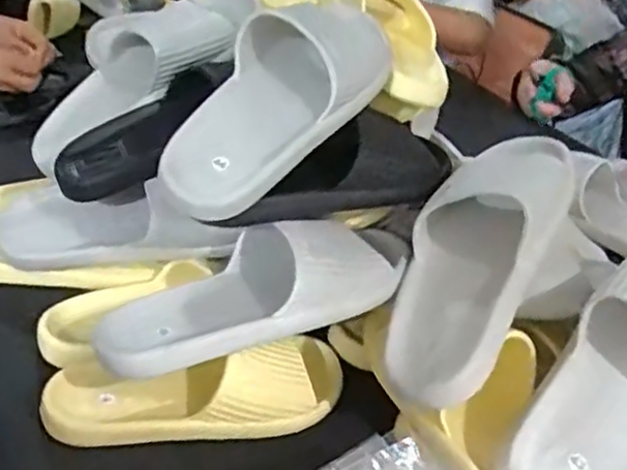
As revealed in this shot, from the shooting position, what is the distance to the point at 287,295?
1.798 feet

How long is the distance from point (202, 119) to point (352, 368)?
255 mm

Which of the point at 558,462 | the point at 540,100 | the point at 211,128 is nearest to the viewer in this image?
the point at 558,462

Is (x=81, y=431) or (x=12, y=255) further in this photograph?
(x=12, y=255)

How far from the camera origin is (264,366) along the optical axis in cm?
57.5

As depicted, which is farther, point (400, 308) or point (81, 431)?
point (400, 308)

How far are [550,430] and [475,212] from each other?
0.19m

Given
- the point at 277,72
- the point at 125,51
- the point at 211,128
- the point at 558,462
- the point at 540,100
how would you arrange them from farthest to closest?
1. the point at 540,100
2. the point at 125,51
3. the point at 277,72
4. the point at 211,128
5. the point at 558,462

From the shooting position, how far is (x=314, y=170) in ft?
1.95

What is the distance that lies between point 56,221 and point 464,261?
38.4 cm

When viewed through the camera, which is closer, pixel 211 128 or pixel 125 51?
pixel 211 128

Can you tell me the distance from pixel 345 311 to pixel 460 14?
1.01m

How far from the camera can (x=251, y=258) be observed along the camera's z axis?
0.61m

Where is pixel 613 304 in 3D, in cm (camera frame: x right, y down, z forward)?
(22.1, 5.1, 54.0)

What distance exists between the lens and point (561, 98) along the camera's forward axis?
1.05 metres

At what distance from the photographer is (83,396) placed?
1.847ft

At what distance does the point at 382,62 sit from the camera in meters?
0.62

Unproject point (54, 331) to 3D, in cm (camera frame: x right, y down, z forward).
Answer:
(-21.9, 8.1, 60.6)

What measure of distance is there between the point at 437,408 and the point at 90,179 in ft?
1.13

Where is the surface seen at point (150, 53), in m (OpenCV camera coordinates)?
(-0.168, -0.188, 0.727)

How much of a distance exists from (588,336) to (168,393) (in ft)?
1.06

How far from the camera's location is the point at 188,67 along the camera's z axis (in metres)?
0.69

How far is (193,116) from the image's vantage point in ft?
1.90
